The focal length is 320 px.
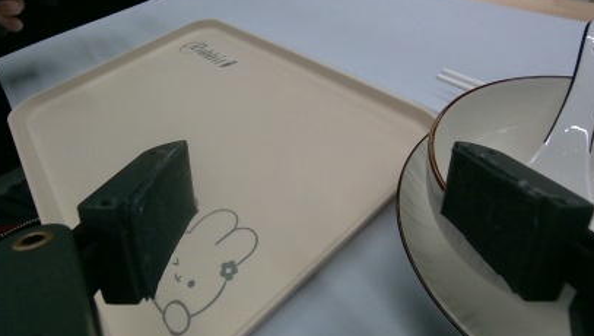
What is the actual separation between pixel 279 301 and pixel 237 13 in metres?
0.44

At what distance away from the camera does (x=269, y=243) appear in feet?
0.65

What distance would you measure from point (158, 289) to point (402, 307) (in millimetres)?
141

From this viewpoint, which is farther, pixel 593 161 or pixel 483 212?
pixel 593 161

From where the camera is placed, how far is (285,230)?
0.670ft

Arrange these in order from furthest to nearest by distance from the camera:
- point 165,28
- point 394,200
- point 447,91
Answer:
point 165,28
point 447,91
point 394,200

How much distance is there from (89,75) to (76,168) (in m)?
0.17

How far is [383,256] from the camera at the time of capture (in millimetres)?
184

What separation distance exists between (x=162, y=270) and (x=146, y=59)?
15.98 inches

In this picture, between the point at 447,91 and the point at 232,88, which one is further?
the point at 232,88

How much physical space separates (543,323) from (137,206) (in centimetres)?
15.2

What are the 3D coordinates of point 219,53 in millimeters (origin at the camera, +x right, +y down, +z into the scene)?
(-94, -140, 388)

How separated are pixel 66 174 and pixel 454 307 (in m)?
0.31

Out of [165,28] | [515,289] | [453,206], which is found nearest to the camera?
[515,289]

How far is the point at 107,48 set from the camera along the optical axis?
465 mm

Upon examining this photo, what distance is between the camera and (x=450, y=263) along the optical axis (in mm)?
147

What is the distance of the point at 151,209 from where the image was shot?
0.08 meters

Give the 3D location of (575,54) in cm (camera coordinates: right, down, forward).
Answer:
(25.6, -10.4, 28.5)

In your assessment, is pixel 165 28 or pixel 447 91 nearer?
pixel 447 91

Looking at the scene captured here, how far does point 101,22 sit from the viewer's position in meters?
0.55

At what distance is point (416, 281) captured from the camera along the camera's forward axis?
0.17m

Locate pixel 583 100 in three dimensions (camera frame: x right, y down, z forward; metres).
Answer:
(0.135, -0.032, 0.147)

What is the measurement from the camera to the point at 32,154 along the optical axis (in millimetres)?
306
